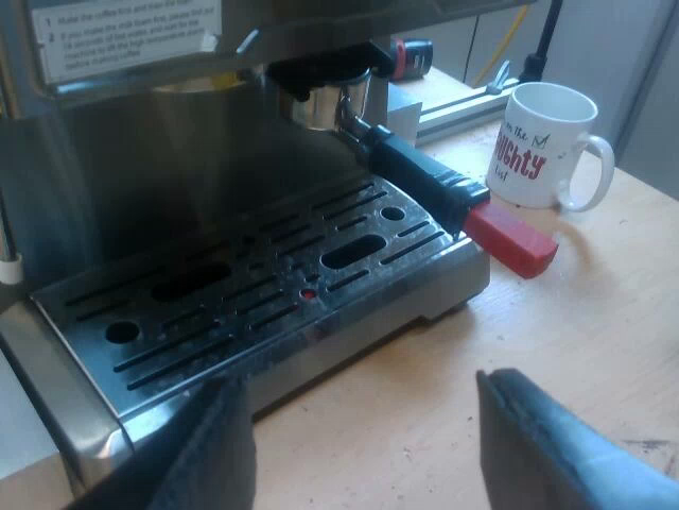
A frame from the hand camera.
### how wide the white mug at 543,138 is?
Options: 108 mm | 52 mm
108 mm

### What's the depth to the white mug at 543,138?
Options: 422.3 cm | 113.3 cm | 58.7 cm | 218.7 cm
58.7 cm

